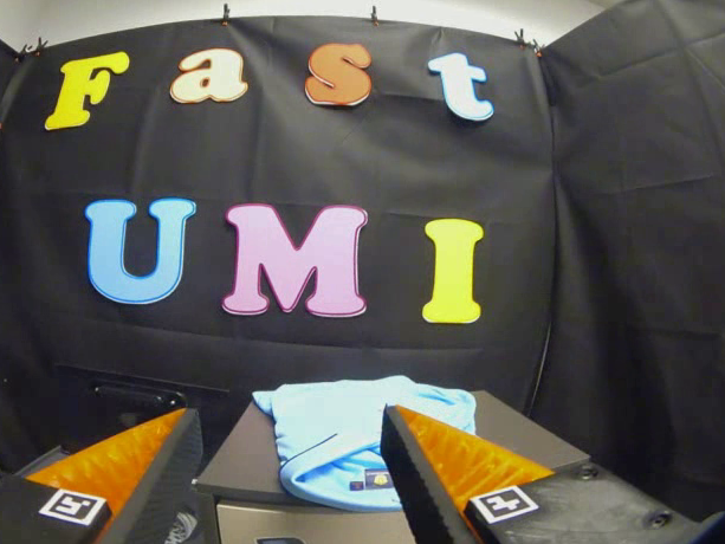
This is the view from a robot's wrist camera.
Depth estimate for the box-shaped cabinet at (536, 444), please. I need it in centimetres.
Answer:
about 37.0 cm
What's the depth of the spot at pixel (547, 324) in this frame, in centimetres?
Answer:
about 101.4 cm
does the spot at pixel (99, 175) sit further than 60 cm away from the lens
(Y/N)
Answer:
Y
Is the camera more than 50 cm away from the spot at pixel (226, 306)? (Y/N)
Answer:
Y
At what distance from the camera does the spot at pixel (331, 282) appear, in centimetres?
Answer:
about 94.9 cm
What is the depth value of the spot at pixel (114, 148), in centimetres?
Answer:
about 90.1 cm
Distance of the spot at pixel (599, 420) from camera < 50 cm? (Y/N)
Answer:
N
